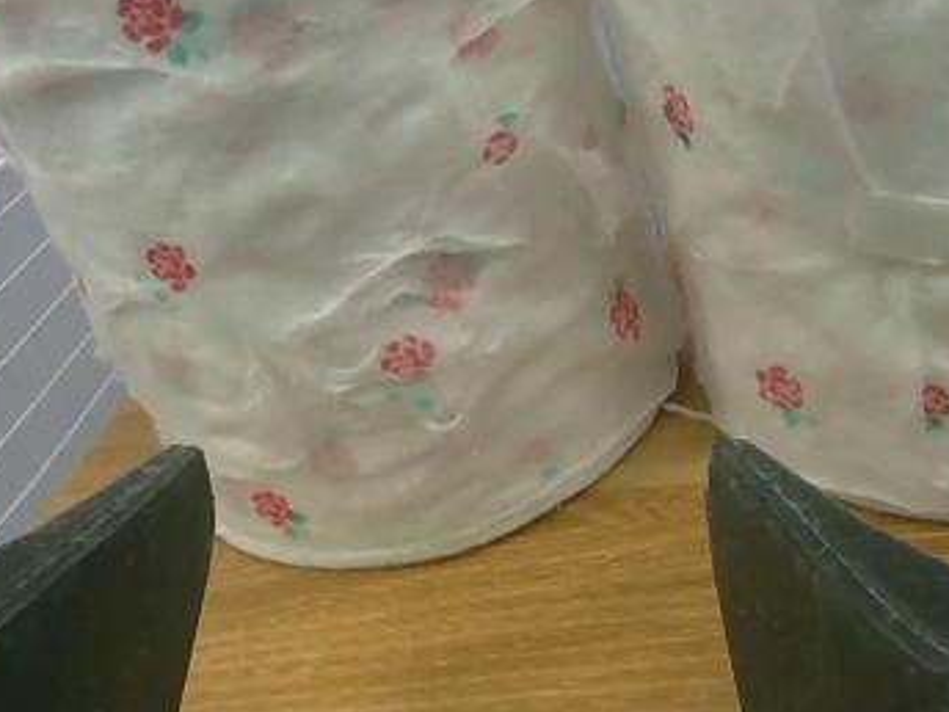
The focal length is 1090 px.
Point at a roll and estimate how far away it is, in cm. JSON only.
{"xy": [291, 89], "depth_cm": 14.8}
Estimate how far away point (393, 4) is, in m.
0.151
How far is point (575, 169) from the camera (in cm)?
17.9
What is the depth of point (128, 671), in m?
0.117
